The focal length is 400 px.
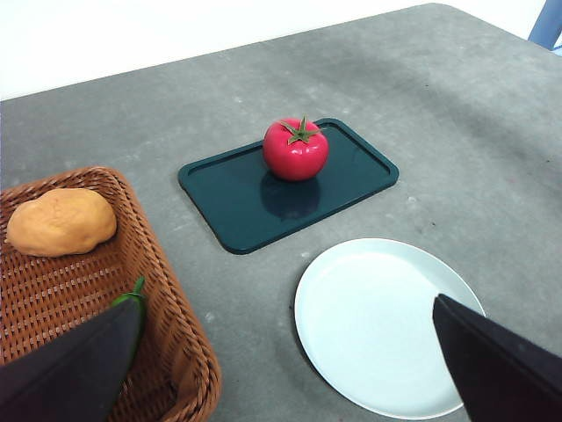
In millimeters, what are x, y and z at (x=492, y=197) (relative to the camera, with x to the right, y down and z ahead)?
(274, -19, 536)

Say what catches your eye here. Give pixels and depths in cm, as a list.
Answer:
- tomato (296,149): 48.1 cm
- tray (229,202): 48.9 cm
- green vegetable (139,286): 36.0 cm

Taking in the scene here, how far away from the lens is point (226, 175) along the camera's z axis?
20.63 inches

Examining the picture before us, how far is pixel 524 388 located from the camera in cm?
8.0

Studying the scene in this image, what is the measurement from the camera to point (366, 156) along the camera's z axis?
1.876 ft

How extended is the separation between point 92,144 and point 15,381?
536 millimetres

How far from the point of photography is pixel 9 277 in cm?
39.0

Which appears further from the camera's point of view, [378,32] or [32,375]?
[378,32]

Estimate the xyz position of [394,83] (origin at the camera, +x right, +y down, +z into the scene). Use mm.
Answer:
(197, -236, 735)

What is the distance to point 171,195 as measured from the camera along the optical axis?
49.5cm

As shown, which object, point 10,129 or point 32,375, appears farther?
point 10,129

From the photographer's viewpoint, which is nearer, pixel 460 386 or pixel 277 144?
pixel 460 386

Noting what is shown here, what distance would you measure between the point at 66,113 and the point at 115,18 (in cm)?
16.9

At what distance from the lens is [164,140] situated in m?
0.570

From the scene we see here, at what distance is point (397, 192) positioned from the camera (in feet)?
1.738

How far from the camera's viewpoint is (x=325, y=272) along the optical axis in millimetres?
423

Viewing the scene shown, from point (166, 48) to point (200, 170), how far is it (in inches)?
12.20
